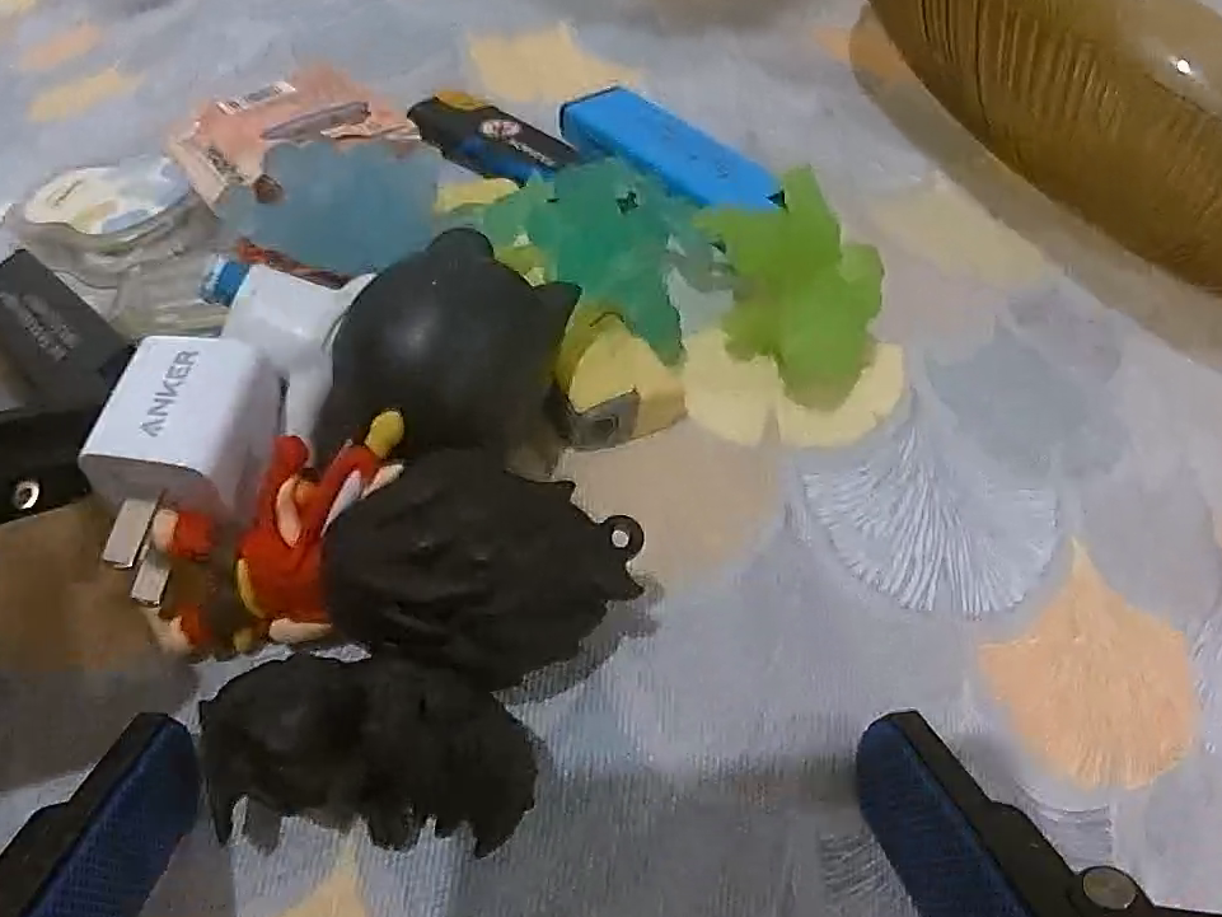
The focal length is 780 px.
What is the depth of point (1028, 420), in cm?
14.9
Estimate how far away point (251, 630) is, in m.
0.116
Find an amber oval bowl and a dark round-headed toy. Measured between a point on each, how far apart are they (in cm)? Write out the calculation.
Amber oval bowl: pixel (1089, 71), depth: about 12.8 cm
Dark round-headed toy: pixel (446, 336), depth: about 12.1 cm
Offset across the image: about 16.2 cm
Depth offset = 12.8 - 12.1 = 0.7 cm
Straight-line distance = sqrt(offset across the image^2 + depth offset^2) = sqrt(16.2^2 + 0.7^2) = 16.2 cm
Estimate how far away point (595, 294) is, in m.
0.142
